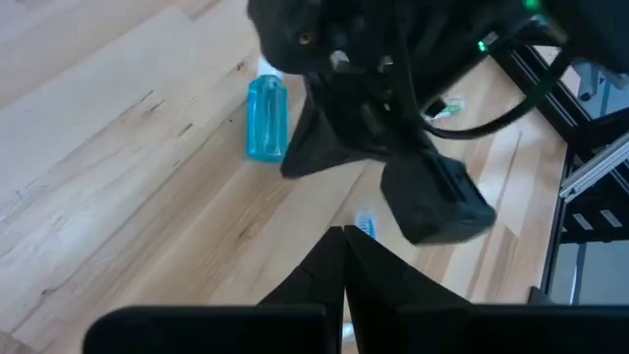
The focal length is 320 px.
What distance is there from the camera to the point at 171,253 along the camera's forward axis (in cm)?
21.6

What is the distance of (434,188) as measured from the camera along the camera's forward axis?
11.8cm

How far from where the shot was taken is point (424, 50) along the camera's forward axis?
0.134 metres

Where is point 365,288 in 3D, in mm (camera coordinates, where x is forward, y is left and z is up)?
(76, -12, -26)

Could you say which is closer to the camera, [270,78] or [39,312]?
[39,312]

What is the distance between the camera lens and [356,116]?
16.4 centimetres

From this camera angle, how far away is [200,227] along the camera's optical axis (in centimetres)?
22.8

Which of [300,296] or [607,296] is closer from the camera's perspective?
[300,296]

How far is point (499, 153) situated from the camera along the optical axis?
0.419m

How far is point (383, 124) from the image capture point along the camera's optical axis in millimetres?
148

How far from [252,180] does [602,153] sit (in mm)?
508

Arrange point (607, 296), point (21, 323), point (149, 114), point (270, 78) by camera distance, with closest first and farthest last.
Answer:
point (21, 323) → point (149, 114) → point (270, 78) → point (607, 296)

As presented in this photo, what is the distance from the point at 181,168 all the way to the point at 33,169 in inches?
3.32

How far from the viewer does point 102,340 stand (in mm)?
35

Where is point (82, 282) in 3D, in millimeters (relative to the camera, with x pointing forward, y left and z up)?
(190, 142, -62)

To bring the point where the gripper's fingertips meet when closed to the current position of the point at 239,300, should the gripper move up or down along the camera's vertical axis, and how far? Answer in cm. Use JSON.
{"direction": "down", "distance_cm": 6.7}

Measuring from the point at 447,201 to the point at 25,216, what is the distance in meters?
0.231

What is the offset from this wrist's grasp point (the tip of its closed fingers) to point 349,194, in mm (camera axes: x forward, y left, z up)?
(184, -20, 6)

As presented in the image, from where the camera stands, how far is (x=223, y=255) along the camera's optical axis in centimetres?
23.1

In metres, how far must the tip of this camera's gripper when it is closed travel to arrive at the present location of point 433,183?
0.040

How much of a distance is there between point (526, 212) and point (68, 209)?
48.0cm

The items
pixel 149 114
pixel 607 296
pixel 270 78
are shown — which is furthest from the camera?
pixel 607 296

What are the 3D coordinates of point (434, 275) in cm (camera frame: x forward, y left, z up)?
(31.5, -11.8, -9.5)

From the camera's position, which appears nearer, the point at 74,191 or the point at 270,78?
the point at 74,191

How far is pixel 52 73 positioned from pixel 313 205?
0.207 meters

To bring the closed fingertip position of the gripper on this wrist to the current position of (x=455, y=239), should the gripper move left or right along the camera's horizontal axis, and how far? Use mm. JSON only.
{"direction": "right", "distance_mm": 49}

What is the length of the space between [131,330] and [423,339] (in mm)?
39
